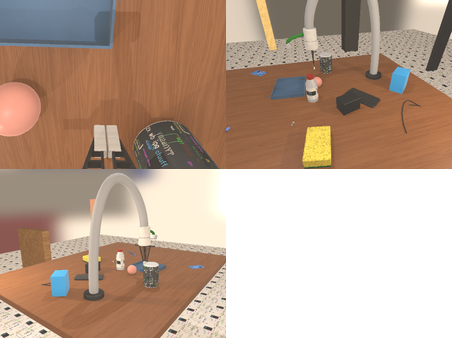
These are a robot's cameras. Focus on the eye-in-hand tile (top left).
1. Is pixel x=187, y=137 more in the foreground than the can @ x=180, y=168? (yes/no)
no
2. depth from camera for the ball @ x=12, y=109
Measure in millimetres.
Around 157 millimetres.
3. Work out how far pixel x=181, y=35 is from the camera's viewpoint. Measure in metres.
Around 0.201 metres.
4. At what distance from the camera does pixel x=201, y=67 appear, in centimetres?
Roughly 22.1 centimetres.
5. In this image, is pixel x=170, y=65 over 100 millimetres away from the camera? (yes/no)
yes
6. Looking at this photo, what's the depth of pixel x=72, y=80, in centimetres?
I'd estimate 20.5 centimetres.
